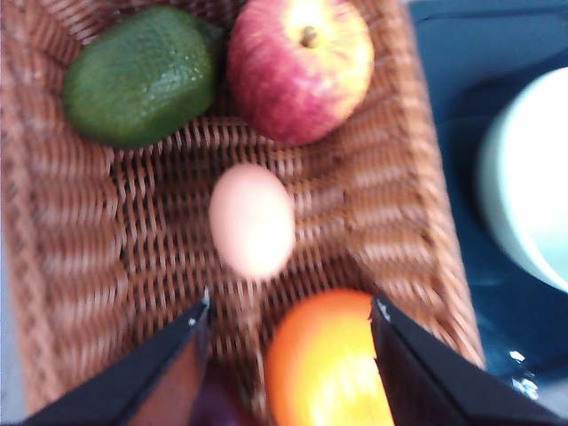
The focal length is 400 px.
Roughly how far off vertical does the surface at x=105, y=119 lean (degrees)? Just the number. 45
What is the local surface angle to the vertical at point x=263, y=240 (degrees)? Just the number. 80
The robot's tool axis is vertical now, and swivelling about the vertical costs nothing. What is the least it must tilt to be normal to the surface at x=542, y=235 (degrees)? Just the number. 10
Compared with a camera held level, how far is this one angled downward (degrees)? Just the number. 79
